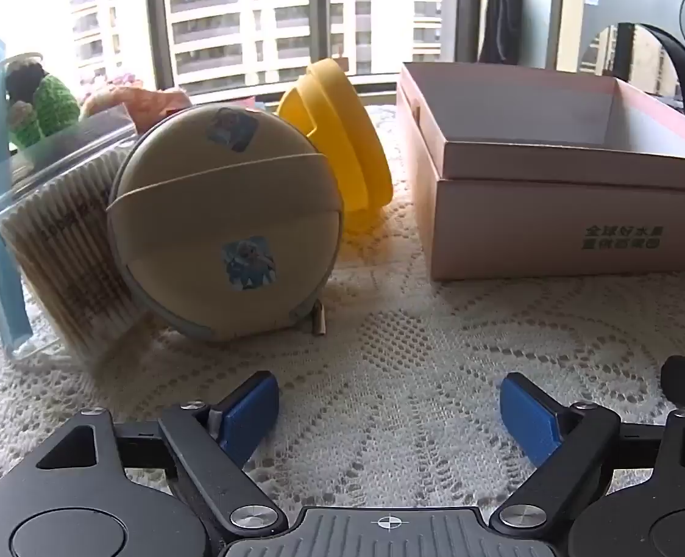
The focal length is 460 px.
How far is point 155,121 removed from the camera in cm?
27.4

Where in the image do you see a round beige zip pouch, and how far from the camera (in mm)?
(225, 225), 158 mm

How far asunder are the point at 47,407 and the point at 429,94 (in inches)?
12.67

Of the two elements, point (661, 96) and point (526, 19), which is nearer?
point (661, 96)

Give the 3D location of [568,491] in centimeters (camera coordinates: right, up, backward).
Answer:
(3.6, -3.5, -6.2)

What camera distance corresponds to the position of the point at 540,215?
18.2 cm

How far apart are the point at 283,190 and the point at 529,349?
11.2 cm

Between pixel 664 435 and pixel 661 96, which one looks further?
pixel 661 96

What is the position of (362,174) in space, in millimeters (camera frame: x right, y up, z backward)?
(9, 49, -212)

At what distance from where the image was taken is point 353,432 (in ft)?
0.459

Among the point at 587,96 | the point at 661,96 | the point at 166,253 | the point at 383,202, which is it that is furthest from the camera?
the point at 661,96

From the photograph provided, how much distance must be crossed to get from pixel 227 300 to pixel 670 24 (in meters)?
1.135

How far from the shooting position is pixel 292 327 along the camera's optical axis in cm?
18.3

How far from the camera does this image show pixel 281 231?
0.168m

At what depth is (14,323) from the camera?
158mm

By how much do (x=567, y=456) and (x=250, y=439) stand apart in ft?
0.258

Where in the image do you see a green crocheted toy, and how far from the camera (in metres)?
(45, 106), 0.183 metres

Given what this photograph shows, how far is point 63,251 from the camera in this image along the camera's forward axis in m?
0.151

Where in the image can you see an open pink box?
[569,188]

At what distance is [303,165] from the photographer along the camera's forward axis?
6.92 inches
